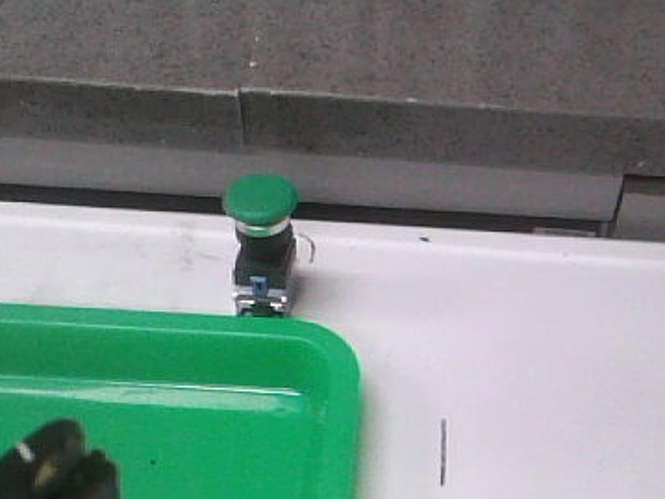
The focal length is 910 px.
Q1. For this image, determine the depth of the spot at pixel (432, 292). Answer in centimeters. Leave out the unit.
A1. 52.6

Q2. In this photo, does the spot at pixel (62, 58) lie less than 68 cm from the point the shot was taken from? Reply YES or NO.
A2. YES

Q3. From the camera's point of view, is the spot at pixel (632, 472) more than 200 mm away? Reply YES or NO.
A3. YES

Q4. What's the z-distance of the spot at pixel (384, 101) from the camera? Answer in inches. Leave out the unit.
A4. 19.9

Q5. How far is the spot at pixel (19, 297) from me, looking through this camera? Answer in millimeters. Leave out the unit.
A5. 525

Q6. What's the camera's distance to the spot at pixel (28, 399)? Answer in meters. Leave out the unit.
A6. 0.466

